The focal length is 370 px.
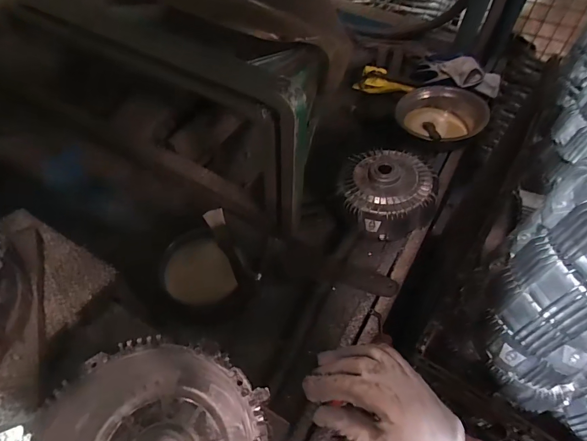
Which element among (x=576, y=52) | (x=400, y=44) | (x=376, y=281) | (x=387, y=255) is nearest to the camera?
(x=376, y=281)

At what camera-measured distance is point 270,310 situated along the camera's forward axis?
62.8 centimetres

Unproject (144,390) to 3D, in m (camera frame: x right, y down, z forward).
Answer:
(-0.154, 0.175, 0.377)

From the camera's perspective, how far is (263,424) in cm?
31.5

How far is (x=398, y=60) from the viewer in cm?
98.9

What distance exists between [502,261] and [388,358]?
263mm

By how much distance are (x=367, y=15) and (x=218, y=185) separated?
85.0 cm

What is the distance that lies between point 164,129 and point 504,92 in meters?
1.230

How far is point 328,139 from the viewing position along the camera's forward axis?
0.830 meters

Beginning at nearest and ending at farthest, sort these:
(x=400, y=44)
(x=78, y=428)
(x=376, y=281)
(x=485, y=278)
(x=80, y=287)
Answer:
(x=78, y=428) < (x=80, y=287) < (x=485, y=278) < (x=376, y=281) < (x=400, y=44)

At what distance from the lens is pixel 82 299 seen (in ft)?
1.375

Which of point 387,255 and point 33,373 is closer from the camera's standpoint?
point 33,373

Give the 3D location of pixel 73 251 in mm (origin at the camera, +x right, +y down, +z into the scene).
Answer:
(-274, 39, 456)

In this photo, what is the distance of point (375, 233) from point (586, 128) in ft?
1.238

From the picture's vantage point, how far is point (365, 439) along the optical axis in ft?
0.960

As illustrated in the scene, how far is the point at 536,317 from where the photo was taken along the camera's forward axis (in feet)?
1.418

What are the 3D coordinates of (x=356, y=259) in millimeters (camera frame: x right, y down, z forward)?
(117, 74, 690)

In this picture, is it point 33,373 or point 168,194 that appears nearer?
point 33,373

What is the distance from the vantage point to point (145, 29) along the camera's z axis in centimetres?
58.3

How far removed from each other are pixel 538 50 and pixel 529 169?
74.7 cm

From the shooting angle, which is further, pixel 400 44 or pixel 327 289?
pixel 400 44

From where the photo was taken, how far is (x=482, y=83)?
2.810 feet

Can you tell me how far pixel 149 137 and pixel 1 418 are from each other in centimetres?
51.2
